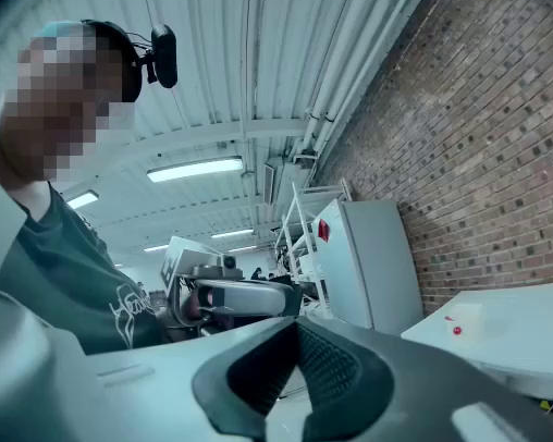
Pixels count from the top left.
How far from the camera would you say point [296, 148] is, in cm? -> From where the picture was taken, point [296, 148] is about 209.7 centimeters away.
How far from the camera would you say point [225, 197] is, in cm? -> From where the picture was taken, point [225, 197] is about 355.4 centimeters away.
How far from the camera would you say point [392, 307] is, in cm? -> From where the picture was taken, point [392, 307] is about 82.0 centimeters away.
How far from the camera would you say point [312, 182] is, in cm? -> From where the picture was taken, point [312, 182] is about 284.8 centimeters away.
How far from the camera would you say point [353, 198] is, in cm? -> From where the picture was taken, point [353, 198] is about 177.5 centimeters away.
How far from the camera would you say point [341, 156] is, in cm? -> From where the picture was taken, point [341, 156] is about 189.4 centimeters away.
